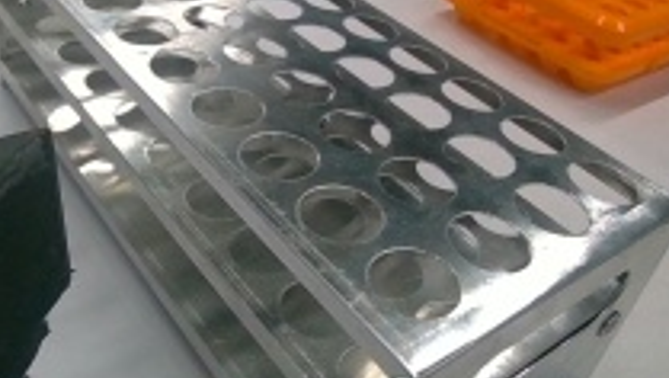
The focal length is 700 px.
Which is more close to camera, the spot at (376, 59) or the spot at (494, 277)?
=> The spot at (494, 277).
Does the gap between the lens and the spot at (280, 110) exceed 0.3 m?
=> No.
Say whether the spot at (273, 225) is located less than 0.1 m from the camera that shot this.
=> No.
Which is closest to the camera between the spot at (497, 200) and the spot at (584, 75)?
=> The spot at (497, 200).
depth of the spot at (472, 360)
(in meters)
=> 0.134 m.
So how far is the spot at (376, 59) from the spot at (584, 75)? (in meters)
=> 0.200 m.
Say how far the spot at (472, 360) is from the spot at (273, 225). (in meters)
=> 0.048 m.
